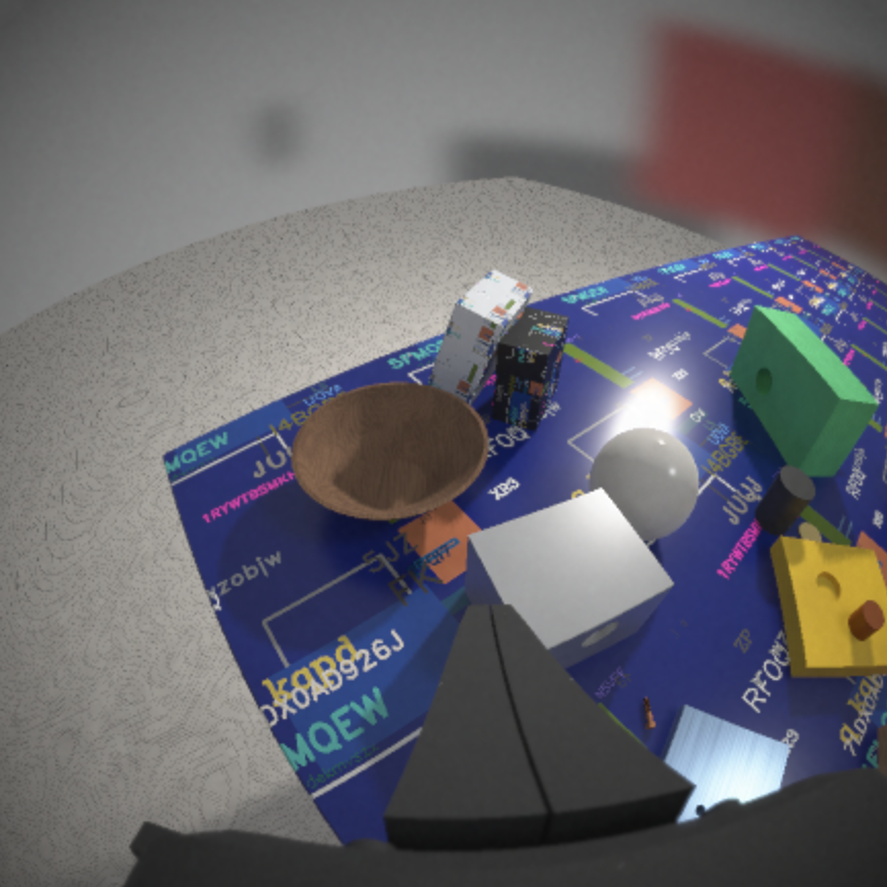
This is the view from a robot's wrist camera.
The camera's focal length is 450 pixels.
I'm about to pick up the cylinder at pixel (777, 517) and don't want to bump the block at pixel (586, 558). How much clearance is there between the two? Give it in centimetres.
13.9
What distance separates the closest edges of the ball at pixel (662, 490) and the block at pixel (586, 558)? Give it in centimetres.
0.8
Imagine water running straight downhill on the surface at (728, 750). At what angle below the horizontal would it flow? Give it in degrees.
0
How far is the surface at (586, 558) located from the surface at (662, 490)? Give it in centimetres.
6.3
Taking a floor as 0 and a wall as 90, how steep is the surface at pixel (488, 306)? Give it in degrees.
17
